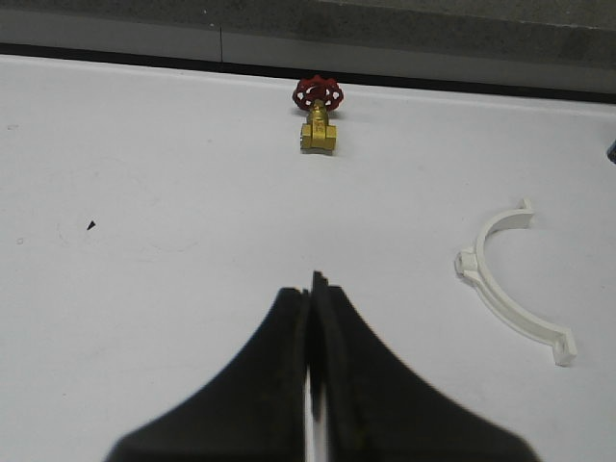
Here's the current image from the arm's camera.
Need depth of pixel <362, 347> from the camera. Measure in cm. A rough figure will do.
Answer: Pixel <362, 347> sits about 9cm away.
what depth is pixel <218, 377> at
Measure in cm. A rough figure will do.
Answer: That's 8cm.
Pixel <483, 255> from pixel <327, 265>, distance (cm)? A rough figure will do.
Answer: I get 13cm.
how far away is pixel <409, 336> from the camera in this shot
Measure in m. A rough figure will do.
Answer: Depth: 0.35m.
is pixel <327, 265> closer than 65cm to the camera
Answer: Yes
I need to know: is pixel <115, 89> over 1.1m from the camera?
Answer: No
